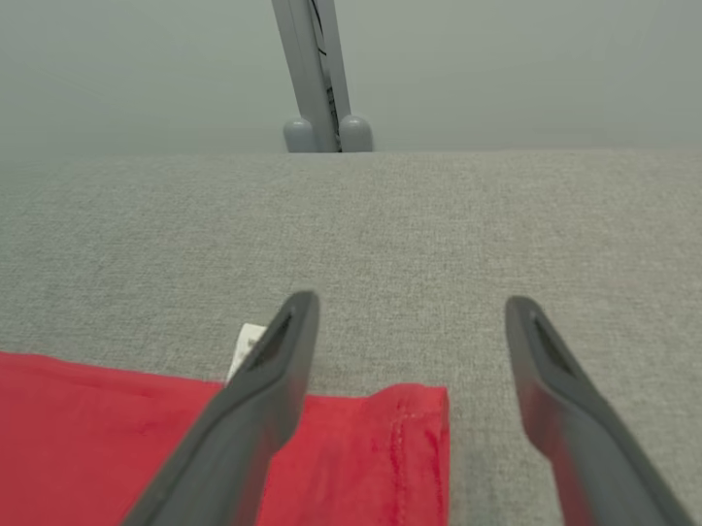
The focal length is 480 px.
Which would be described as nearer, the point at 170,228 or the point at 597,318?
the point at 597,318

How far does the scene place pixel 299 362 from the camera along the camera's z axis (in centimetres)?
9.2

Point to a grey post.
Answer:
[311, 45]

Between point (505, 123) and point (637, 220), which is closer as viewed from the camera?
point (637, 220)

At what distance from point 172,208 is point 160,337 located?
0.102 meters

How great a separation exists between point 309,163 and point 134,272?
0.426 feet

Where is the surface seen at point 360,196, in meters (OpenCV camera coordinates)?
(0.006, -0.038, 0.276)

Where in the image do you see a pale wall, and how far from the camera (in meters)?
(671,34), 0.446 meters

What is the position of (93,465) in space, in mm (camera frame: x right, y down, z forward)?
(-86, 69, 168)

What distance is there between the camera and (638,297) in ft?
0.621

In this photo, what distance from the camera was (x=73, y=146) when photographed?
703 mm

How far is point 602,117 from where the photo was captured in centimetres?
52.2

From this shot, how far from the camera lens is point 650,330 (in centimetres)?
17.6

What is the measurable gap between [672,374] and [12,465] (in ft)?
0.778

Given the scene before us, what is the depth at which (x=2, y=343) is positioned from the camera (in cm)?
22.0

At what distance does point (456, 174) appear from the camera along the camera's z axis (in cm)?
28.5

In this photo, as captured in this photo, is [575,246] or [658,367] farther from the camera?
[575,246]

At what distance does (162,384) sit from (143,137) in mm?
566

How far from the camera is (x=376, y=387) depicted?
0.175 m
